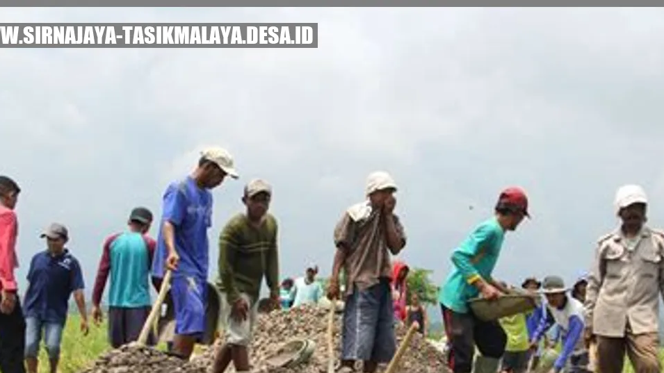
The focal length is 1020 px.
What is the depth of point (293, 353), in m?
7.12
